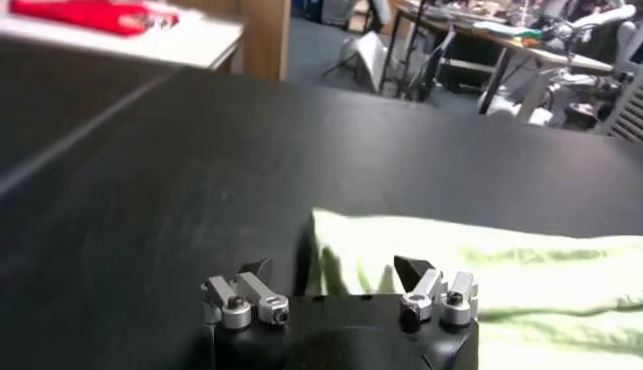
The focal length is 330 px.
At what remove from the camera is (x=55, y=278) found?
0.211 meters

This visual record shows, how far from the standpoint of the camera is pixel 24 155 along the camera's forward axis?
0.311m

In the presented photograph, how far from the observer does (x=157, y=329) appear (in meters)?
0.195

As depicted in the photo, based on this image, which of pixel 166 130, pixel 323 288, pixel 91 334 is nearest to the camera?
pixel 91 334

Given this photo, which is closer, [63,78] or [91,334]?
[91,334]

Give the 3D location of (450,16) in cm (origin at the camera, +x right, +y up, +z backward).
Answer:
(95.1, 124.9, -242.0)

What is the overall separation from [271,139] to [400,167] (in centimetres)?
16.3

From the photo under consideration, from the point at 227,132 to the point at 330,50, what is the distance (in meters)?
4.314

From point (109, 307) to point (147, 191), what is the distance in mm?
120

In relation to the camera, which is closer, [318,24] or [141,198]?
[141,198]

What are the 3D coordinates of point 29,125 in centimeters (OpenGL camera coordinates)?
(-31.5, 6.5, -35.3)

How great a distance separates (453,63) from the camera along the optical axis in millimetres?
3722

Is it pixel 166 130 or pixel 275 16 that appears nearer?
pixel 166 130

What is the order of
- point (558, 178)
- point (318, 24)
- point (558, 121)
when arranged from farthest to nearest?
point (318, 24) > point (558, 121) > point (558, 178)

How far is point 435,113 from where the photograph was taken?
57.6cm

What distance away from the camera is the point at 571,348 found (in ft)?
0.786

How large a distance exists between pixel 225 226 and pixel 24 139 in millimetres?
242

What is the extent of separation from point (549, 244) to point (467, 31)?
1.963 metres

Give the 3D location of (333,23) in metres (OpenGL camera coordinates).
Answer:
(0.201, 2.907, -5.900)

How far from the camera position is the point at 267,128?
1.423 ft

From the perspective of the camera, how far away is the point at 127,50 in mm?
601

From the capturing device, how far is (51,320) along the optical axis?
0.189 metres

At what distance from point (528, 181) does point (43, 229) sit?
1.686ft
